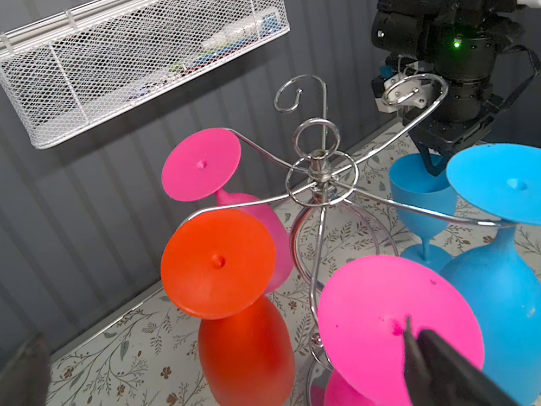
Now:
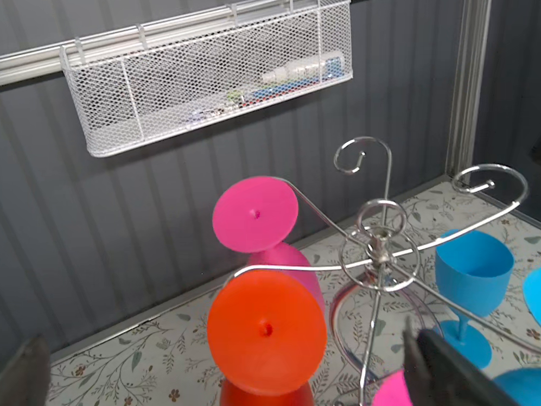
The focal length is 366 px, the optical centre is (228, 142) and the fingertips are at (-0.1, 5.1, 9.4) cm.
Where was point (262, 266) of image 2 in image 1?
[210, 209]
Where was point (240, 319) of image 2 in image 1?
[193, 258]
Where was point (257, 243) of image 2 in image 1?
[205, 189]
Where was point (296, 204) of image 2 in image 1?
[239, 146]
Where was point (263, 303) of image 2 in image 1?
[214, 240]
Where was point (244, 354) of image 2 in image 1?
[199, 287]
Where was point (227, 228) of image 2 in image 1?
[175, 183]
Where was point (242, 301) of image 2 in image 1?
[193, 242]
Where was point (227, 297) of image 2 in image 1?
[178, 241]
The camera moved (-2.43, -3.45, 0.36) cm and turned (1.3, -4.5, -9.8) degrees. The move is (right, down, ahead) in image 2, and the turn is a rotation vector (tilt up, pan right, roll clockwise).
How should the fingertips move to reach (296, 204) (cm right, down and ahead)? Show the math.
Match in image 1: (239, 146)
Lens distortion: small, but non-square pixels can throw off triangulation
Estimated depth ≈ 30.7 cm
Right of the camera ≈ 5.7 cm
Down from the camera ≈ 4.8 cm
From the fingertips = (right, down, depth) - fingertips = (5.7, 4.8, 30.7) - (-0.1, 5.1, 9.4) = (5.8, -0.3, 21.3) cm
If I closed now, would that point be between the fingertips? no
